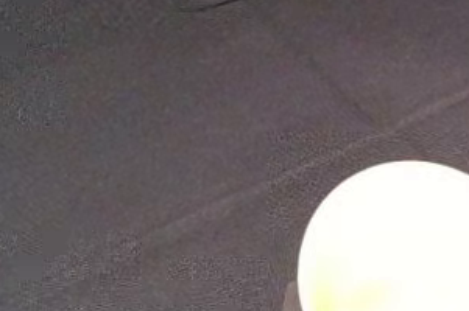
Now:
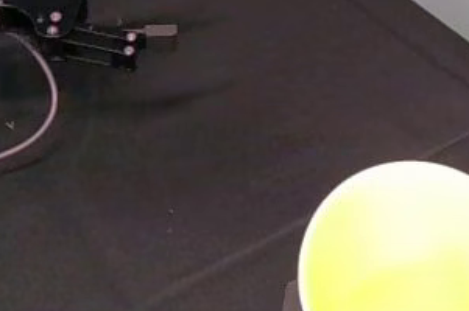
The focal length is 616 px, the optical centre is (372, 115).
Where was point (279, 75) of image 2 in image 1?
out of view
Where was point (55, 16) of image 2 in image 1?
out of view
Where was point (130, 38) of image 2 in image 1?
out of view
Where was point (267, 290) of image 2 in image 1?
out of view
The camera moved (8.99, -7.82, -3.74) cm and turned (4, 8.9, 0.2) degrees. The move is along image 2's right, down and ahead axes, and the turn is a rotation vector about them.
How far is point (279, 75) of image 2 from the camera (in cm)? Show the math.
In image 1: out of view, so can't triangulate
Depth by eye ≈ 49.4 cm
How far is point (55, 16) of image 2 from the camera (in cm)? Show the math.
In image 1: out of view, so can't triangulate
Depth by eye ≈ 35.1 cm
